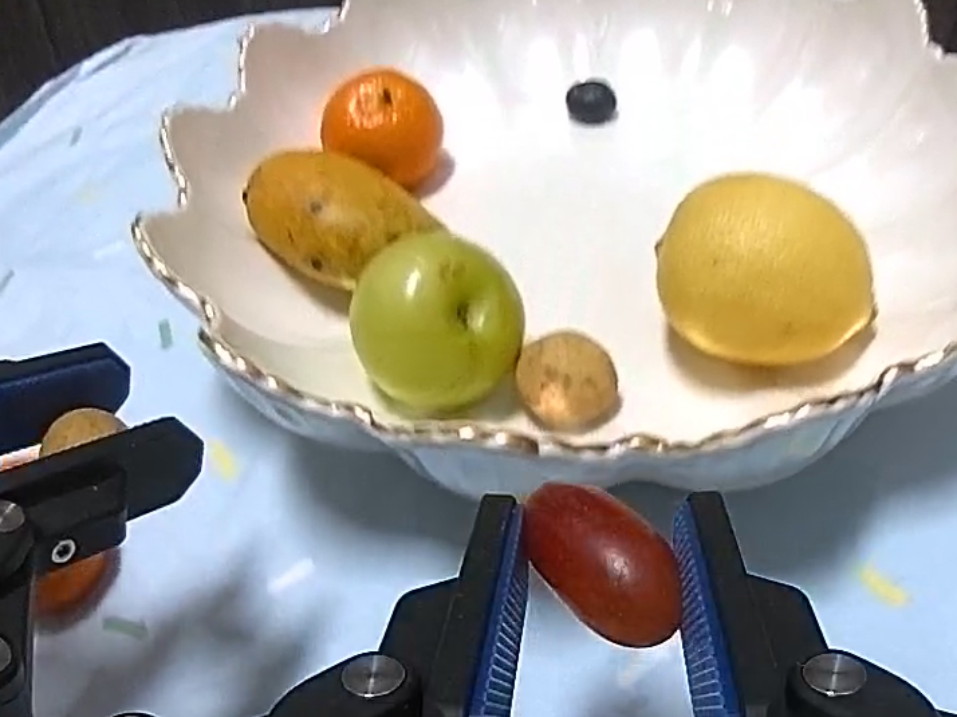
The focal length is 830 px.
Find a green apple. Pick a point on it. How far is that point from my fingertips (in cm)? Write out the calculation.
Where the fingertips would meet: at (606, 531), depth ~ 12.9 cm
Green apple: at (433, 312), depth ~ 20.8 cm
Forward = object depth - fingertip depth = 20.8 - 12.9 = 7.9 cm
Right of the fingertips ~ -4.3 cm
Down from the fingertips ~ -3.4 cm
Distance = sqrt(forward**2 + right**2 + down**2) = sqrt(7.9**2 + (-4.3)**2 + (-3.4)**2) = 9.6 cm
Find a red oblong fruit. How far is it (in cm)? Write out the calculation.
Location: (603, 560)
Edges: (536, 489), (672, 633)
Size in the image = sqrt((672 - 536)**2 + (633 - 489)**2) = 198 px
Physical size ~ 2.8 cm
Depth = focal length * physical size / size in the image = 830 * 2.8 / 198 = 11.7 cm
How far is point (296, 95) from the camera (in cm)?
29.8
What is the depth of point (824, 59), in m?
0.31
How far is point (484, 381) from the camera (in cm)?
21.6
